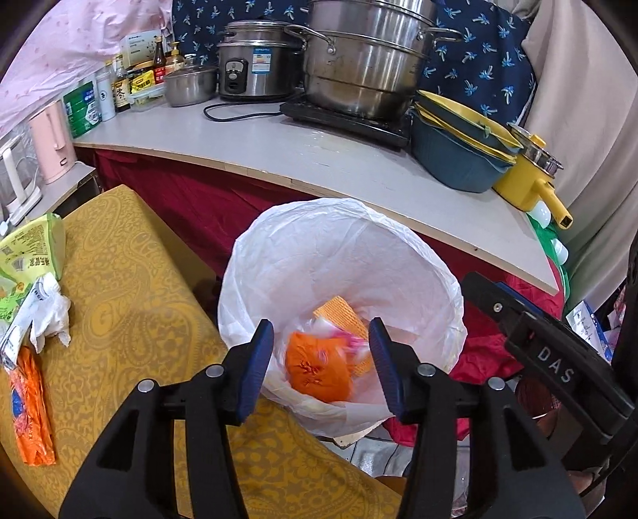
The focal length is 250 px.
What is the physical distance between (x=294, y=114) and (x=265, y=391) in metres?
0.496

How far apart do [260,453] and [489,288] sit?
0.654ft

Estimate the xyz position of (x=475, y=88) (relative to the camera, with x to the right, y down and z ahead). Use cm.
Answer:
(45.4, -49.6, 47.3)

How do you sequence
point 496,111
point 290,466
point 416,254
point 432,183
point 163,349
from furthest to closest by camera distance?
point 496,111 → point 432,183 → point 416,254 → point 163,349 → point 290,466

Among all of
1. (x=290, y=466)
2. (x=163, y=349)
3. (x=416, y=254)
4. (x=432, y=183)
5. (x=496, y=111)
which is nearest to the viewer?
(x=290, y=466)

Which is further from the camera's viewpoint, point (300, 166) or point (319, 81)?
point (319, 81)

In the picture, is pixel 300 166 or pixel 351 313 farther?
pixel 351 313

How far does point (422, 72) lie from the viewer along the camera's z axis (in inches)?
15.43

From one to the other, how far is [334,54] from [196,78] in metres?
0.447

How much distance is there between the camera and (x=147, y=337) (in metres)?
0.184

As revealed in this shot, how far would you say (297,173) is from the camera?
0.336 m

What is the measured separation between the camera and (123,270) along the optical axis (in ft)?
0.737

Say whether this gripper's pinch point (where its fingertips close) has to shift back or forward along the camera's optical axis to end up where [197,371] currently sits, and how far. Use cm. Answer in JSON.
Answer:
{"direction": "forward", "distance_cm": 4.5}

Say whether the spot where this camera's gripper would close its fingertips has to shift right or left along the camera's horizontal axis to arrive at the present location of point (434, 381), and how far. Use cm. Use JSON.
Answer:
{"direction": "right", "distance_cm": 3.8}

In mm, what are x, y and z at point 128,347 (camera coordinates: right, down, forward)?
(-185, 86, 171)

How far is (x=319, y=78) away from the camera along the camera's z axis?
399 mm

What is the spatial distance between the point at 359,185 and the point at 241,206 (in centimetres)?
31.4

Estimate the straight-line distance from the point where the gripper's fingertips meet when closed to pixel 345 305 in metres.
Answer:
0.268

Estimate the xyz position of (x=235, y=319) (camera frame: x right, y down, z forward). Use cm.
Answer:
(-7.0, 5.0, 19.0)

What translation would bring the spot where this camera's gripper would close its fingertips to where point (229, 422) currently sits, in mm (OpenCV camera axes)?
(-28, 16, -70)

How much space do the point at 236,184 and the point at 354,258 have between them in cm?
30.3

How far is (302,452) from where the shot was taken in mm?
147

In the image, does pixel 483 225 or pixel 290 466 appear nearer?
pixel 290 466

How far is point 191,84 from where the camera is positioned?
513 millimetres

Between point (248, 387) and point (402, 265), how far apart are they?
28.6cm

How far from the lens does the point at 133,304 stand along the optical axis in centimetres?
20.2

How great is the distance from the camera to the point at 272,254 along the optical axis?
0.303m
